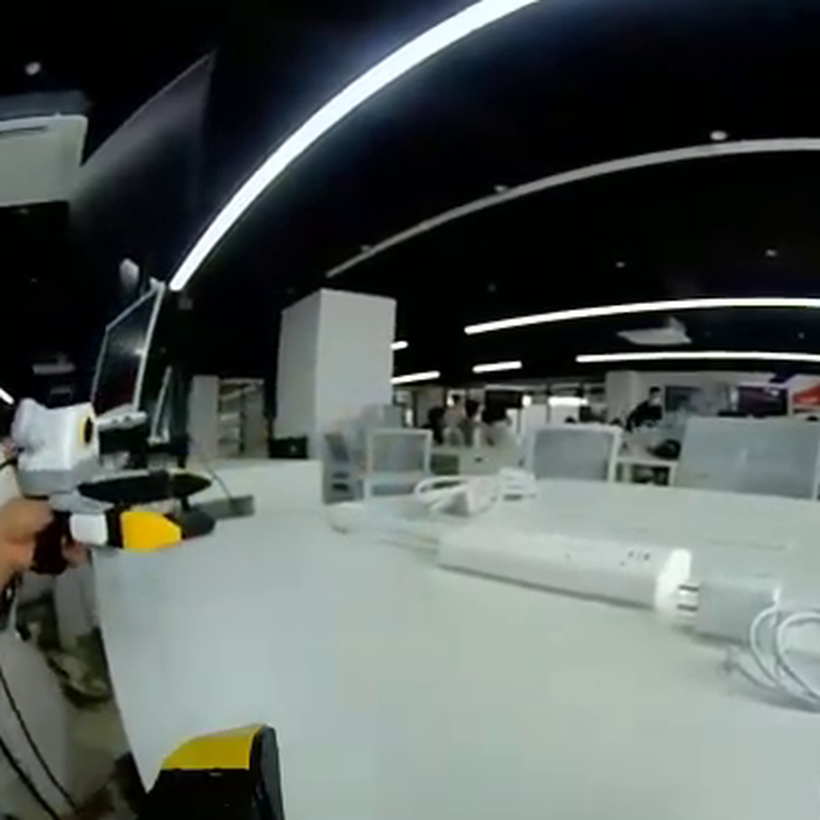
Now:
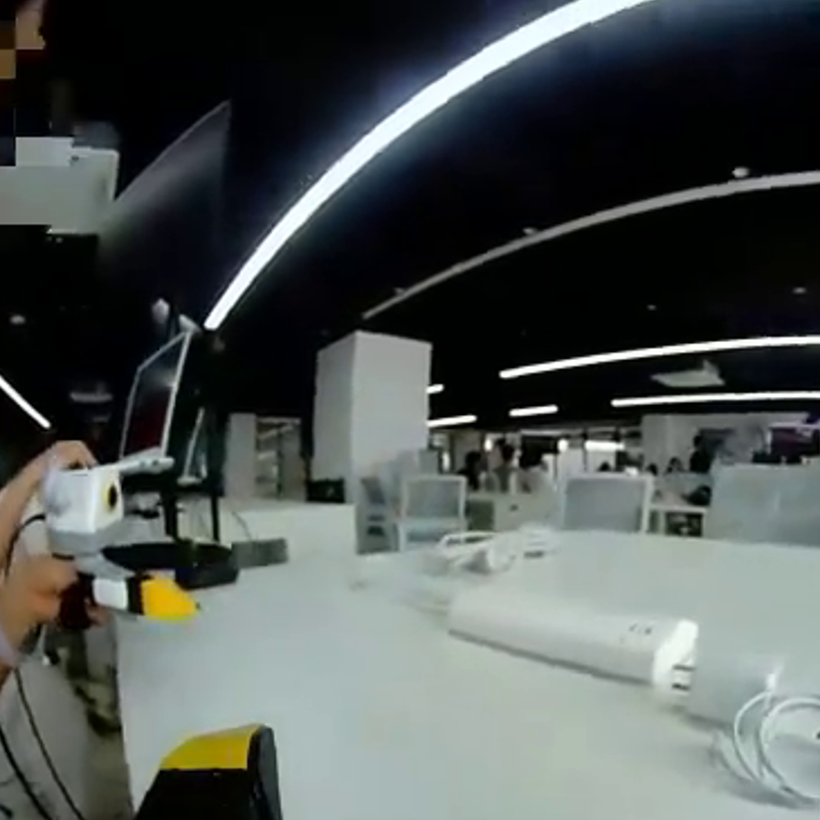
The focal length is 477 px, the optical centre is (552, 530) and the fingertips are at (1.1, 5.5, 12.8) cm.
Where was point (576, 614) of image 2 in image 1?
[569, 545]
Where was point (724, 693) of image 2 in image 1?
[728, 612]
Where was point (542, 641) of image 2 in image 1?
[537, 570]
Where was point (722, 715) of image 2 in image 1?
[730, 632]
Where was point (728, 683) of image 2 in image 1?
[732, 603]
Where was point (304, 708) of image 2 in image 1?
[292, 655]
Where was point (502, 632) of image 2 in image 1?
[495, 564]
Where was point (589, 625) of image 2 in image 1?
[585, 554]
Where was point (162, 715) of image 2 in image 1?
[147, 678]
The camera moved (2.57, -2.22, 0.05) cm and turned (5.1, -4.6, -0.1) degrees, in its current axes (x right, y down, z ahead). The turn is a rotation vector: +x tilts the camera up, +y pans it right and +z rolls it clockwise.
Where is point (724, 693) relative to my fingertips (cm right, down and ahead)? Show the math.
Same point in image 1: (728, 612)
Lens distortion: large, but it has little effect on this depth
With the camera's turn undone = (728, 612) rotated by (-5.1, 4.6, 0.1) degrees = (777, 661)
Parallax in x = 777 − 724 = 53 px
Pixels from centre = 777 − 552 = 225 px
Depth = (focal length × move right − pixels from centre × move ahead) ÷ parallax = (477 × 2.57 − 225 × 0.05) ÷ 53 = (1225.89 − 11.25) ÷ 53 = 1214.64 ÷ 53 = 22.9 cm
Right of the camera ≈ 9.1 cm
Down from the camera ≈ 8.6 cm
From the fingertips = (right, down, depth) − fingertips = (9.1, 8.6, 22.9) − (1.1, 5.5, 12.8) = (8.0, 3.1, 10.1) cm
Between the fingers? no
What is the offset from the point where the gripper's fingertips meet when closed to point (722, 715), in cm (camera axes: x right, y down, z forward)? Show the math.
Same point in image 1: (730, 632)
Lens distortion: too large to triangulate
Depth ≈ 23.9 cm
Right of the camera ≈ 9.4 cm
Down from the camera ≈ 10.3 cm
From the fingertips = (right, down, depth) − fingertips = (9.4, 10.3, 23.9) − (1.1, 5.5, 12.8) = (8.3, 4.8, 11.1) cm
Between the fingers? no
